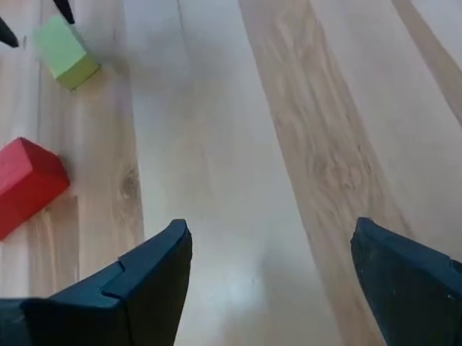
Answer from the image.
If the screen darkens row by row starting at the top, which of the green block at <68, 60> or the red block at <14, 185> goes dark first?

The green block

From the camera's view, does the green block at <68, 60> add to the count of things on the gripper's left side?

Yes

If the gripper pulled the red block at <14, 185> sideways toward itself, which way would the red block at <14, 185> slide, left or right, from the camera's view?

Right

